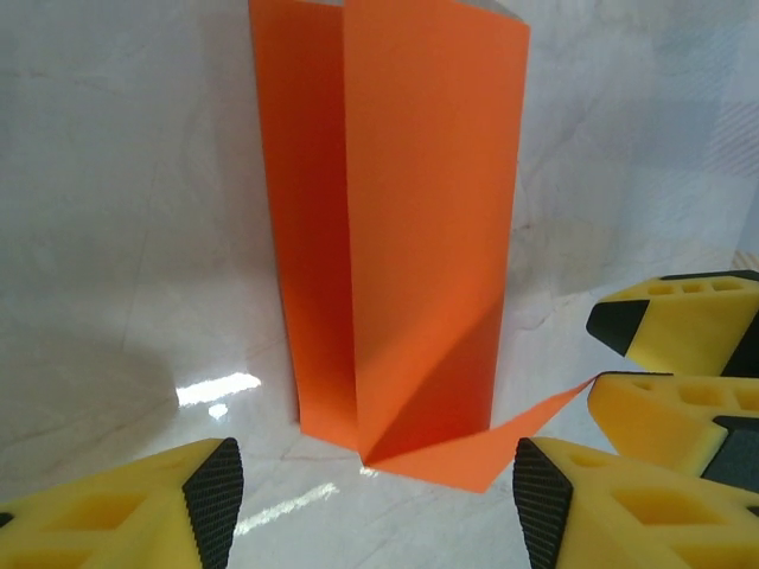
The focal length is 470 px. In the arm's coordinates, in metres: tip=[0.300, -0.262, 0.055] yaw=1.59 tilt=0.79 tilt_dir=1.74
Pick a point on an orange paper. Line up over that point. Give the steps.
Orange paper: at (391, 97)
Spot straight below the gripper: (276, 394)
Offset right in the image ≈ 0.030 m
Offset up in the image ≈ 0.068 m
Image right, in the arm's axes = (cos(yaw), sin(yaw)) = (cos(1.59), sin(1.59)) = (-0.019, 1.000)
Image up, in the arm's axes = (-sin(yaw), cos(yaw)) = (-1.000, -0.019)
Move = offset right × image right + offset up × image up = 0.030 × (-0.019, 1.000) + 0.068 × (-1.000, -0.019) = (-0.069, 0.029) m
Goal = tip + move = (0.300, -0.262) + (-0.069, 0.029) = (0.231, -0.233) m
Distance to move = √((-0.069)² + 0.029²) = 0.075 m
Lined up to begin with (within 0.02 m)? 0.075 ≥ 0.02, so no
